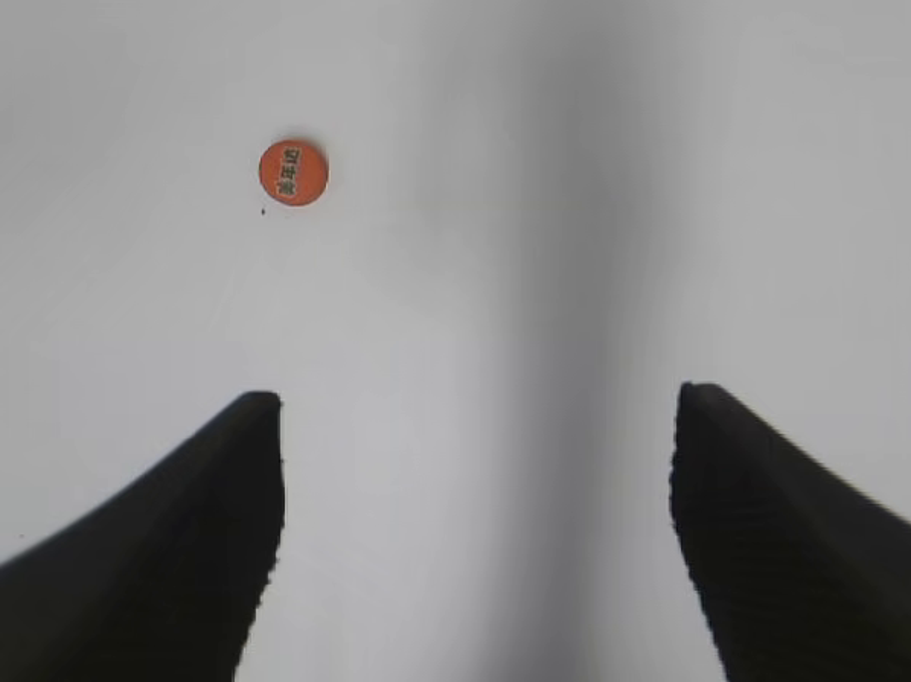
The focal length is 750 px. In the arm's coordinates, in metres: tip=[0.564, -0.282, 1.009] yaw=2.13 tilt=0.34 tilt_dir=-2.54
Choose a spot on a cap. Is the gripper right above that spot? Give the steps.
Cap: pixel (293, 172)
Where the gripper would land: (481, 302)
Error right in the image ~ -0.082 m
Error up in the image ~ 0.060 m
Image right, in the arm's axes = (cos(yaw), sin(yaw)) = (cos(2.13), sin(2.13)) = (-0.531, 0.848)
Image up, in the arm's axes = (-sin(yaw), cos(yaw)) = (-0.848, -0.531)
Move = error right * image right + error up * image up = -0.082 * (-0.531, 0.848) + 0.060 * (-0.848, -0.531) = (-0.007, -0.101) m
Target = tip + move = (0.564, -0.282) + (-0.007, -0.101) = (0.557, -0.383) m
Length of the move = sqrt((-0.007)**2 + (-0.101)**2) = 0.101 m
Lined up (within 0.02 m)? 0.101 >= 0.02, so no
